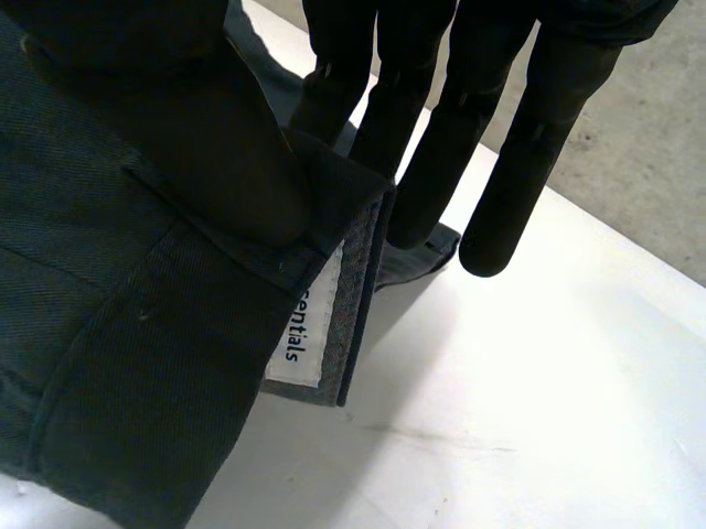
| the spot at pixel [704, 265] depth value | 0.523 m. |
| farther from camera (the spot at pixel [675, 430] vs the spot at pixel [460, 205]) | The spot at pixel [460, 205]. |
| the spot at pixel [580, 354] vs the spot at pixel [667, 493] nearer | The spot at pixel [667, 493]. |
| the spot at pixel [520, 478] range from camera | 0.202 m. |
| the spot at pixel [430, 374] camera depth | 0.228 m. |
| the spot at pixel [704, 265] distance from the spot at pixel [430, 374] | 0.491 m. |
